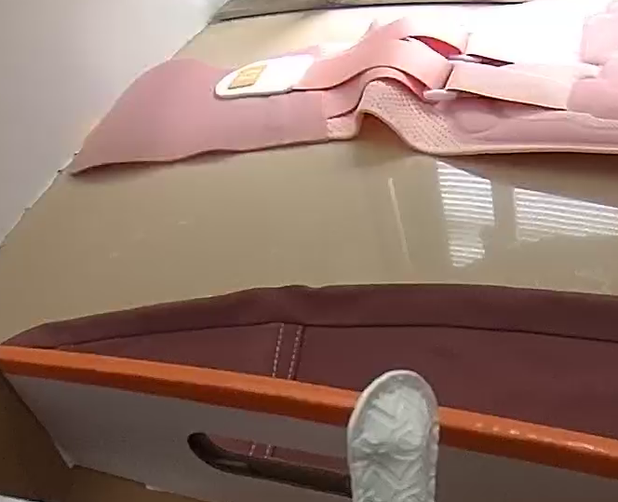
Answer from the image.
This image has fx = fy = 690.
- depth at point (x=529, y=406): 24 cm
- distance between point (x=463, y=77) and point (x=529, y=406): 26 cm
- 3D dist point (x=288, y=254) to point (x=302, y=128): 12 cm
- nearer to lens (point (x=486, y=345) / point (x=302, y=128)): point (x=486, y=345)
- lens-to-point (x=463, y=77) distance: 43 cm
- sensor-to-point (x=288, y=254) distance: 36 cm
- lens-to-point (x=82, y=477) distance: 27 cm
